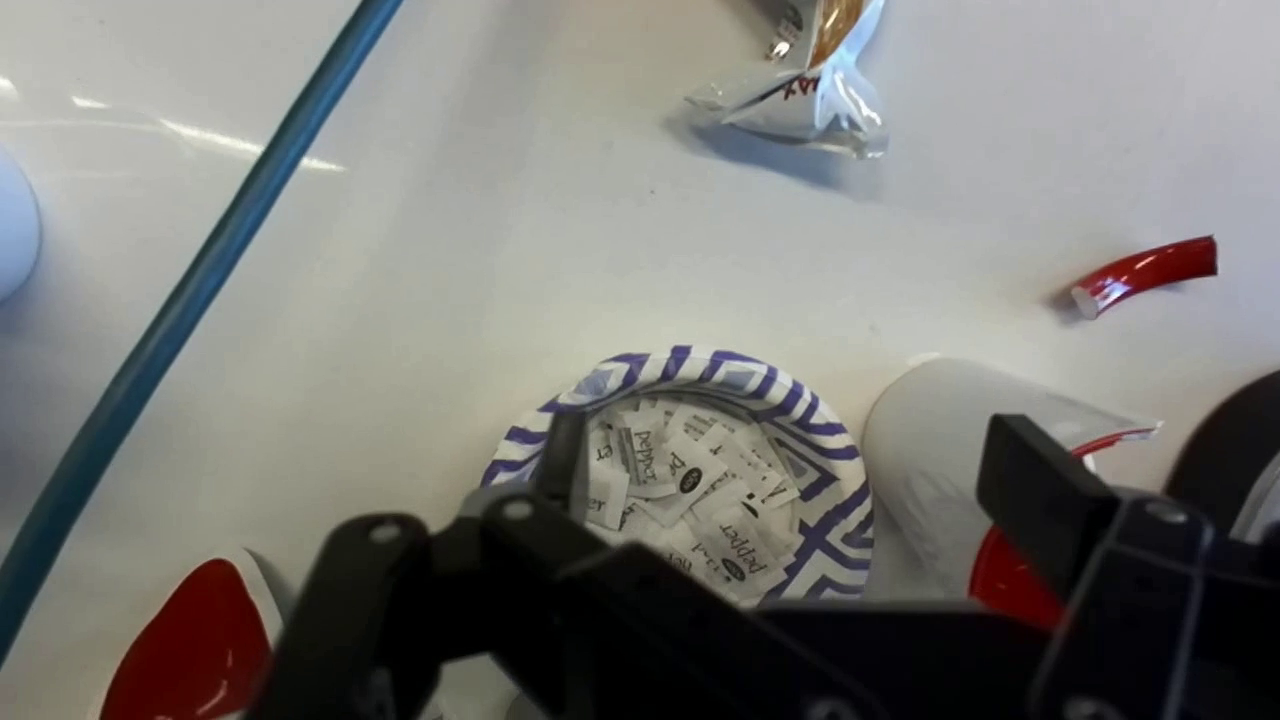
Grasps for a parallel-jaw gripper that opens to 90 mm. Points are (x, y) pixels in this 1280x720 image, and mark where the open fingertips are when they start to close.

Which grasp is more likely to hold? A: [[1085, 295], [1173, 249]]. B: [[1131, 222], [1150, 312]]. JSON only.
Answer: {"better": "B", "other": "too_narrow"}

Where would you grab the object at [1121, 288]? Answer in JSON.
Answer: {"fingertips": [[1120, 228], [1138, 315]]}

